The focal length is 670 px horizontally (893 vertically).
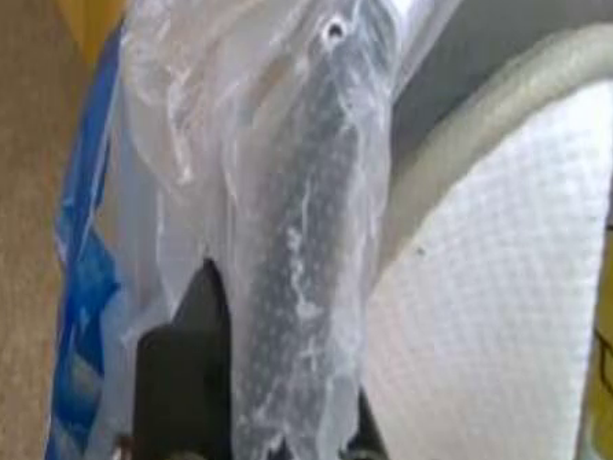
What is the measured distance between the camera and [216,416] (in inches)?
4.18

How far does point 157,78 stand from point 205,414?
0.185 feet

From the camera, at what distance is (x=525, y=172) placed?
16.9cm

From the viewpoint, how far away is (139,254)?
15.1cm

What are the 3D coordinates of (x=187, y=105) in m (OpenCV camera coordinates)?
(-0.023, -0.018, 0.130)

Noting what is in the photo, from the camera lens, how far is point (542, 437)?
0.612ft

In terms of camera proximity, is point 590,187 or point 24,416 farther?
point 24,416

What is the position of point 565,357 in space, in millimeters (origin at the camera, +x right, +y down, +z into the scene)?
(64, 25, 183)

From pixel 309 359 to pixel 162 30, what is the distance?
0.07 meters

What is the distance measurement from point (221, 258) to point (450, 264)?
0.07 meters

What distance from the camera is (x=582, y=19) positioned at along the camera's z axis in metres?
0.17

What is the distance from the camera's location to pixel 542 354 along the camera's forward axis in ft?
0.59

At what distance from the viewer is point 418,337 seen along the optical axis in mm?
174

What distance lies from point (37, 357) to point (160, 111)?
37.1 centimetres

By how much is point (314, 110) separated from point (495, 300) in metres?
0.09

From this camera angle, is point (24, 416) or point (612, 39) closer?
point (612, 39)

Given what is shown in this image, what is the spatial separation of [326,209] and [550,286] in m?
0.09

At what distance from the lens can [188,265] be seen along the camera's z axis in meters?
0.13

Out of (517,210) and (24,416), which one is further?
(24,416)

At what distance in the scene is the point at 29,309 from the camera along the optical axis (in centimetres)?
47.3

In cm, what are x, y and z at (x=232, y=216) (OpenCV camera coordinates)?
(-1.3, -0.2, 11.7)
